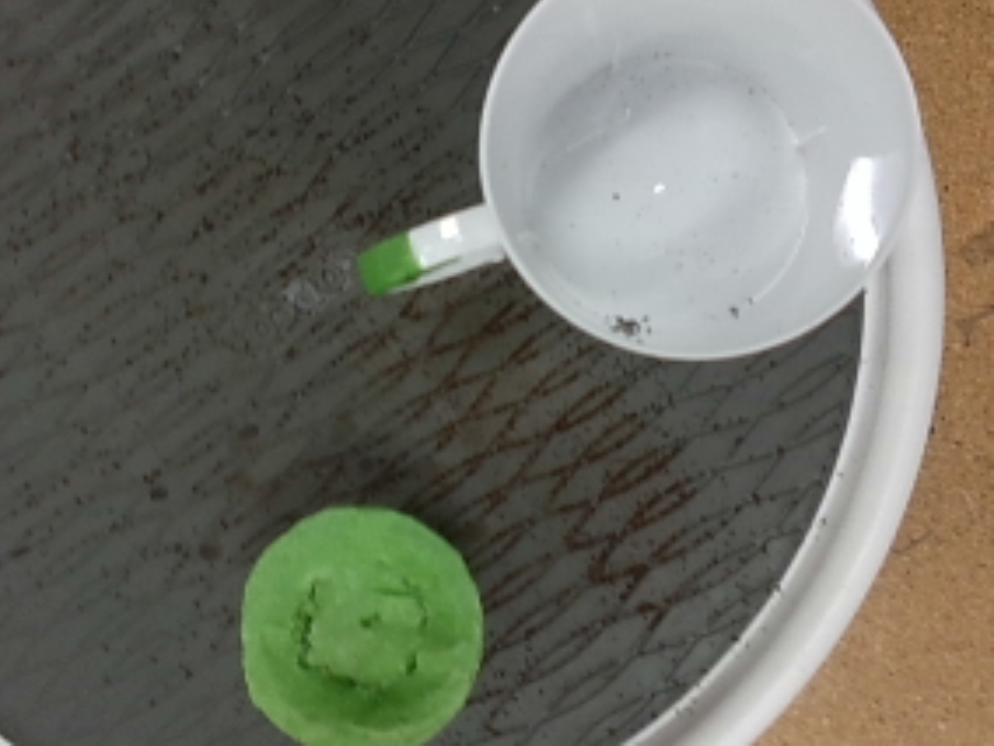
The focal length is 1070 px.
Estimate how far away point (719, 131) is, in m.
0.25
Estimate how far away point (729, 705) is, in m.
0.25
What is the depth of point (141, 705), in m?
0.27
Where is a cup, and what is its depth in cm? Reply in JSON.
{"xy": [701, 120], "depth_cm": 24.7}
